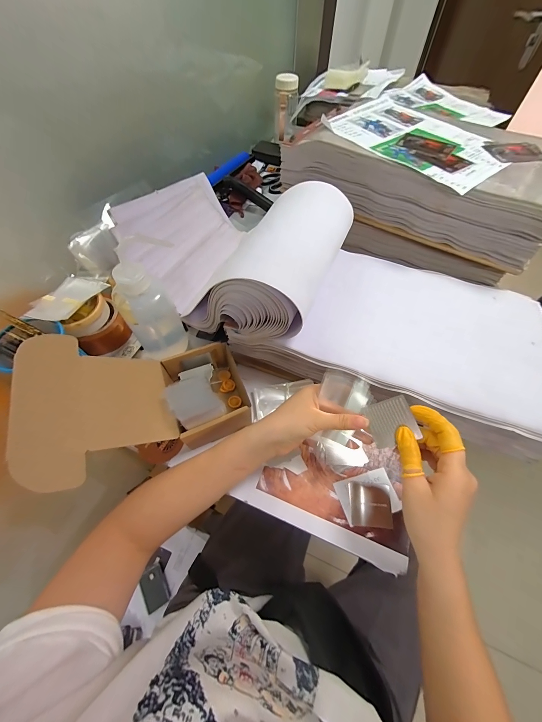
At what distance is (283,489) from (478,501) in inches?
40.55

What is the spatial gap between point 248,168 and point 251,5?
79.3 centimetres

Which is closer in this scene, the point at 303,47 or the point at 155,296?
the point at 155,296

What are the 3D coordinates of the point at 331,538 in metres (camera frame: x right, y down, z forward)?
(0.075, 0.220, 0.341)

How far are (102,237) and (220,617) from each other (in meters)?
0.616

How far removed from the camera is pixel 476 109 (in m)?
0.700

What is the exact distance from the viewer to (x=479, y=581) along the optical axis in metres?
0.914

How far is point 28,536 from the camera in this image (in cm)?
86.4

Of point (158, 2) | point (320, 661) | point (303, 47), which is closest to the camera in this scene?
point (320, 661)

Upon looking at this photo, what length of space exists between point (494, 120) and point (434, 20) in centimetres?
150.2

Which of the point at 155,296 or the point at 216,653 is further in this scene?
the point at 155,296

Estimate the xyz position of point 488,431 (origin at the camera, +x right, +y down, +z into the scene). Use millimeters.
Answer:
(290, 95, 368)

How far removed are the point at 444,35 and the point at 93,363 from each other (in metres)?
2.322

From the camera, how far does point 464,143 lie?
1.609 feet

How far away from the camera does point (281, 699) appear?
9.86 inches

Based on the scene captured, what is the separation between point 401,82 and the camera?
0.800 m

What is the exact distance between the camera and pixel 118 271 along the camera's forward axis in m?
0.349

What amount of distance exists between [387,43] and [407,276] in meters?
2.054

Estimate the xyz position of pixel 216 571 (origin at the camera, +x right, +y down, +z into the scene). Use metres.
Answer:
(-0.091, 0.354, 0.462)

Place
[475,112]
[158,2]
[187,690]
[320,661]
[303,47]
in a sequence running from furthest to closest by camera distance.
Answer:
[158,2]
[303,47]
[475,112]
[320,661]
[187,690]

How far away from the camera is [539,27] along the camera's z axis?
2.992ft

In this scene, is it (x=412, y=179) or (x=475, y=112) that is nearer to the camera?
(x=412, y=179)

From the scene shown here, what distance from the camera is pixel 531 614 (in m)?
0.810
